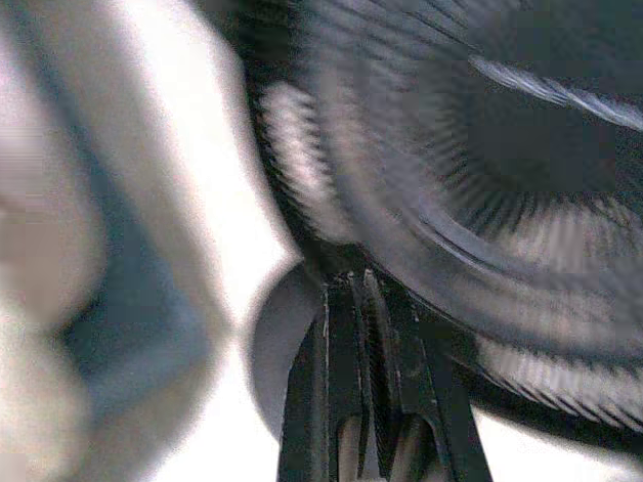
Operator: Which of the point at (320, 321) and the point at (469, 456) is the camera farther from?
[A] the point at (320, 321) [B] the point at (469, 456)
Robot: [A]
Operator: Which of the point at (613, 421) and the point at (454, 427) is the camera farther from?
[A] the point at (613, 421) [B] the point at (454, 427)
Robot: [A]
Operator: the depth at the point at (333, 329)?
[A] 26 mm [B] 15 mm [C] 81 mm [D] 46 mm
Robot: [C]
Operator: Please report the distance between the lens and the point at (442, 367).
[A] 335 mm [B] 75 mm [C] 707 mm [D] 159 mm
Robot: [B]
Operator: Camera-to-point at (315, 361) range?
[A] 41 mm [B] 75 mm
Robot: [B]
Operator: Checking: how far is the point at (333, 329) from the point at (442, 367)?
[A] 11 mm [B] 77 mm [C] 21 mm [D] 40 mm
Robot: [C]
